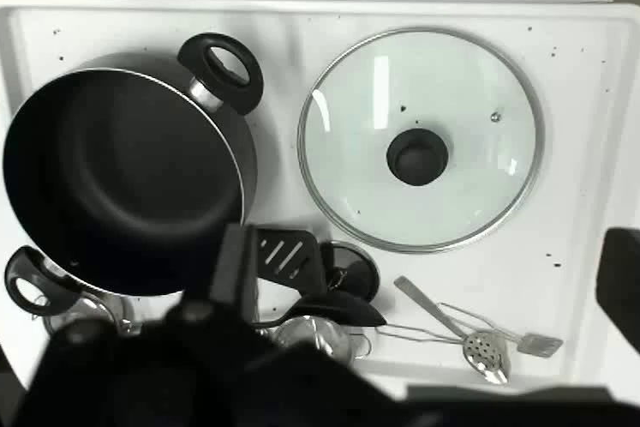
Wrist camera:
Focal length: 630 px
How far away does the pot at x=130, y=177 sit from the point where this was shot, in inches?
around 28.6 inches
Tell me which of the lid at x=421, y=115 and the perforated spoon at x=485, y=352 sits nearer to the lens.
the lid
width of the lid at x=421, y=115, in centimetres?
around 24.8 centimetres
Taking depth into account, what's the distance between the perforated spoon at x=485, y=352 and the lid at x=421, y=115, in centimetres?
around 30.3 centimetres
